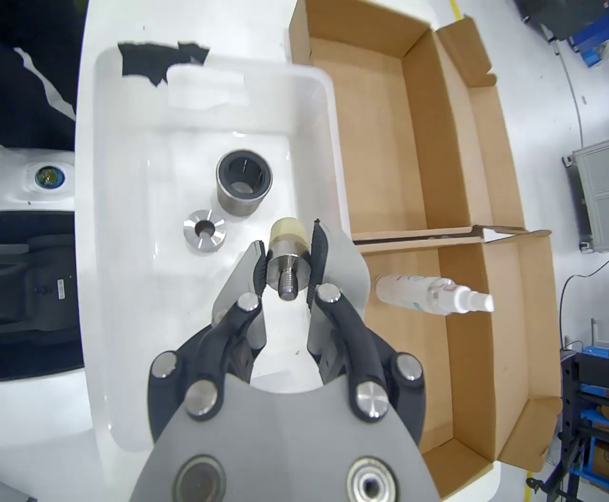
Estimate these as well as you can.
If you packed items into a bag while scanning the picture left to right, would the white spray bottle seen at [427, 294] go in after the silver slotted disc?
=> yes
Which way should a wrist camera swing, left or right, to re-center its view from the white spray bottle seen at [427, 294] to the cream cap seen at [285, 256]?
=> left
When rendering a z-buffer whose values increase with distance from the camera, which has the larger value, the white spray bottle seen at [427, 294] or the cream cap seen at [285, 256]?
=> the white spray bottle
